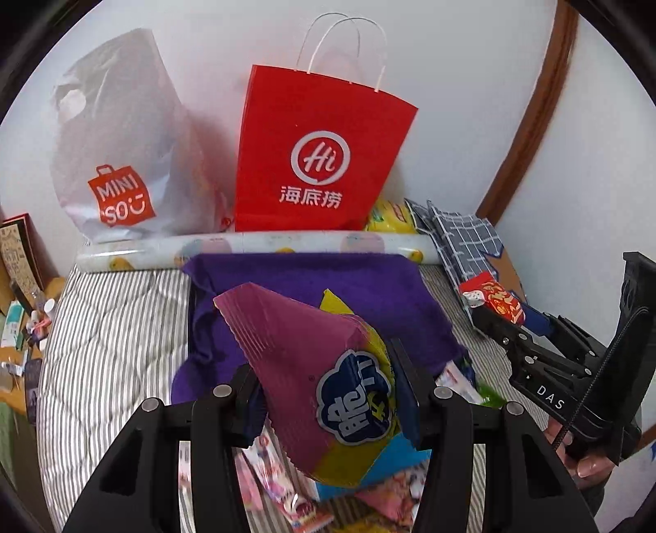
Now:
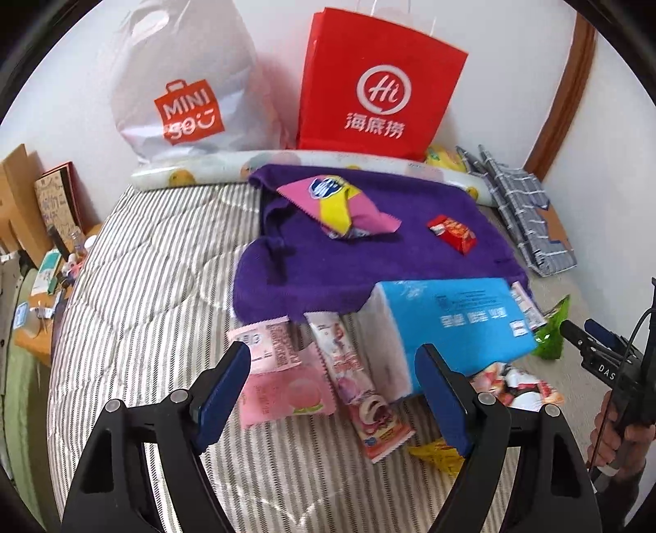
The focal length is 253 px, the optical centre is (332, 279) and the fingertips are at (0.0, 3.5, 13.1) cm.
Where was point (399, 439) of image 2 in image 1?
[320, 523]
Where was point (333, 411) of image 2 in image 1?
[261, 506]
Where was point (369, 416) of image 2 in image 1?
[292, 509]
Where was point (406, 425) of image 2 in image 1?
[327, 513]
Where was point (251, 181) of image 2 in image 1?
[184, 272]
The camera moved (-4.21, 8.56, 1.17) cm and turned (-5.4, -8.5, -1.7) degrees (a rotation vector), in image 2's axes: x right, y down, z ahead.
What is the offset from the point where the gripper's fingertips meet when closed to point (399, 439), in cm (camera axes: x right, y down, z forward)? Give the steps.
Same point in image 1: (320, 523)
Lens distortion: too large to triangulate
Depth ~ 15.6 cm
Right of the camera ~ 5.0 cm
Down from the camera ~ 11.9 cm
Offset = (right, down, depth) - fingertips = (5.0, 11.9, 15.6) - (0.0, 3.5, 13.1) = (5.0, 8.4, 2.5) cm
Would closing now pinch that exact spot? no
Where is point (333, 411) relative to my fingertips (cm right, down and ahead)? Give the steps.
Same point in image 1: (261, 506)
Lens distortion: too large to triangulate
Depth ~ 15.3 cm
Right of the camera ~ 0.0 cm
Down from the camera ~ 8.8 cm
Offset = (right, down, depth) - fingertips = (0.0, 8.8, 15.3) - (0.0, 3.5, 13.1) = (0.0, 5.3, 2.2) cm
Would closing now pinch that exact spot? no
